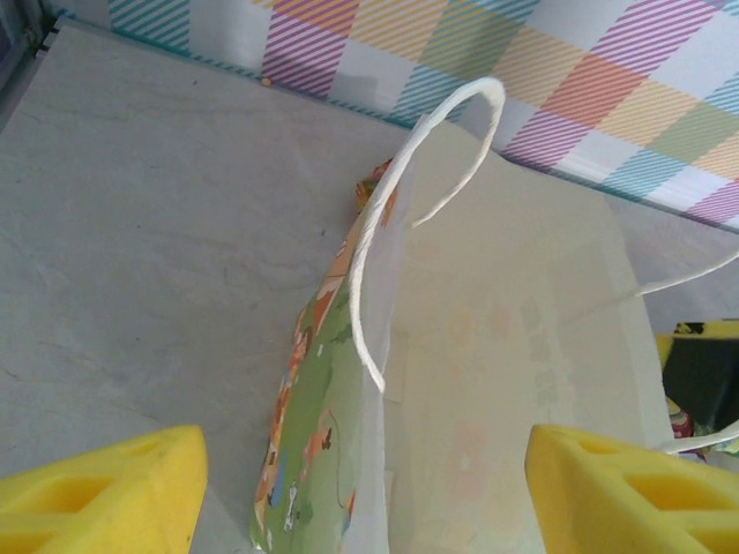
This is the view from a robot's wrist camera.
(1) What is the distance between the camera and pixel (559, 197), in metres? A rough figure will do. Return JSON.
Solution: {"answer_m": 0.25}
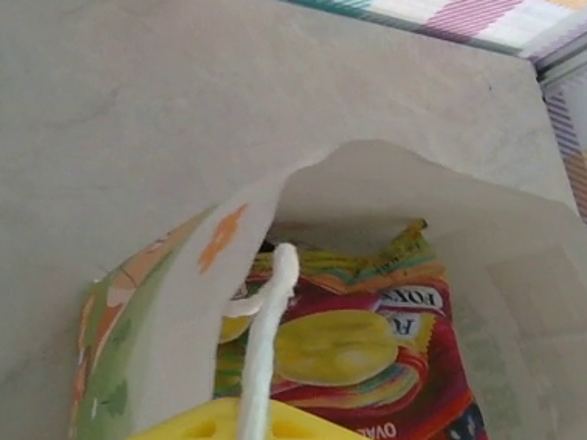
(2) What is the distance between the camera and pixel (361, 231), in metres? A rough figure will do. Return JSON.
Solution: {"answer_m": 0.26}
